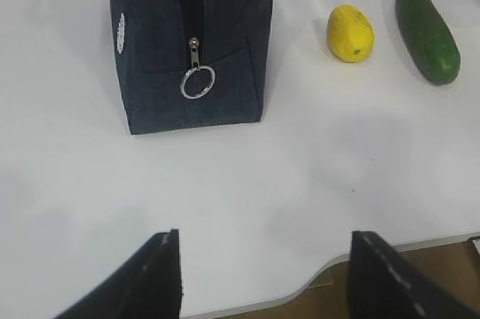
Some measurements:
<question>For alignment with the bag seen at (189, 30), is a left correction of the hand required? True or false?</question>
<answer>true</answer>
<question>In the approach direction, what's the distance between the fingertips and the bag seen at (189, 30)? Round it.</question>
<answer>26 centimetres more.</answer>
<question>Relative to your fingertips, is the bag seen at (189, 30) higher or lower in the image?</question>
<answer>In the image, the bag seen at (189, 30) appears higher than the fingertips.</answer>
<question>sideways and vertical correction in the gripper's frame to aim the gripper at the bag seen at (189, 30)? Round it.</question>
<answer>Move the gripper 6 centimetres left and 4 centimetres up.</answer>
